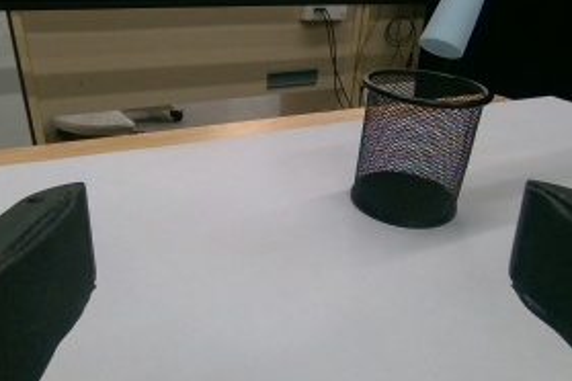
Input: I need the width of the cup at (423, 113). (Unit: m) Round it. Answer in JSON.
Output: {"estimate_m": 0.07}
